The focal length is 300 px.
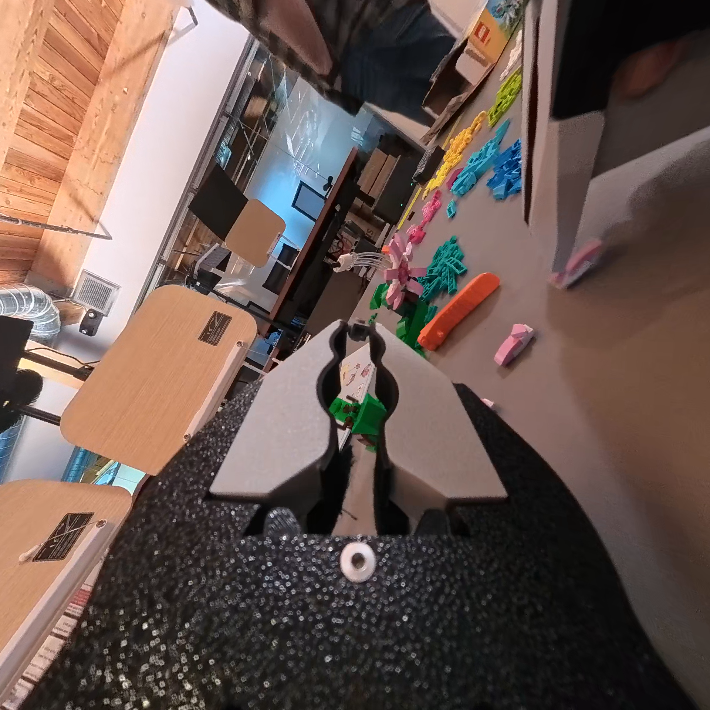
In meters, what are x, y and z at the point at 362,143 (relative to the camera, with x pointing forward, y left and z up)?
(3.717, -0.099, 2.641)

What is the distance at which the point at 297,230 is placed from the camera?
378.2cm

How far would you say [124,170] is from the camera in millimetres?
3295

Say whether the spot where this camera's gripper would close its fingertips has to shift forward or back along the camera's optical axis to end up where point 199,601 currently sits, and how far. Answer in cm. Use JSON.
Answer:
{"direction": "back", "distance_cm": 10.7}

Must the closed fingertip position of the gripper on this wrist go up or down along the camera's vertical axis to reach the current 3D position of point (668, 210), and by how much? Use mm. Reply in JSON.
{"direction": "up", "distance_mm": 44}

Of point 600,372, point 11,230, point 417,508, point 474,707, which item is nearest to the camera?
point 474,707

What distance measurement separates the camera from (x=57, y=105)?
9.056ft

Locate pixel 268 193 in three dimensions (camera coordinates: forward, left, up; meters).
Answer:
(3.674, 1.065, 1.986)

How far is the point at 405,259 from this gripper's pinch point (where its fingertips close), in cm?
12.9

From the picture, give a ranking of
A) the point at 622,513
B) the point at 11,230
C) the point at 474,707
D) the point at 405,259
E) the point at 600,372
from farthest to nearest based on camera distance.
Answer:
the point at 11,230, the point at 405,259, the point at 600,372, the point at 622,513, the point at 474,707

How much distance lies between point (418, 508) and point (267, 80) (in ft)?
15.381

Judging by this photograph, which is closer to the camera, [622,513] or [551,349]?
[622,513]

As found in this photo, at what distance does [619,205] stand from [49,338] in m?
4.031

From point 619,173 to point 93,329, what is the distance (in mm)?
4689

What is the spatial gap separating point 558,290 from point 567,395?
6.1cm

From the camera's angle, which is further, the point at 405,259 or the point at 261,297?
the point at 261,297

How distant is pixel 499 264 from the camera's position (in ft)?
0.703

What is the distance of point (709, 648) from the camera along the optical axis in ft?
0.221

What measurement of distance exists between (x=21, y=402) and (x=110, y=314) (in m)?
2.320

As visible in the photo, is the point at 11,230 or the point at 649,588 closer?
the point at 649,588

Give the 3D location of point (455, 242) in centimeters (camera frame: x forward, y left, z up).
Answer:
(30.2, -10.2, 11.4)

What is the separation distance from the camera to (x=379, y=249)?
62.1cm

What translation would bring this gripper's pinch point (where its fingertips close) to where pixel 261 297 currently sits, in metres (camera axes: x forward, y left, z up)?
(3.023, 0.999, 0.594)

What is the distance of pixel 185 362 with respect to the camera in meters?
0.578

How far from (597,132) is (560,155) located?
0.41 inches

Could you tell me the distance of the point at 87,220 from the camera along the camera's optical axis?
3.297 meters

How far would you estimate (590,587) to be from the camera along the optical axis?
50 mm
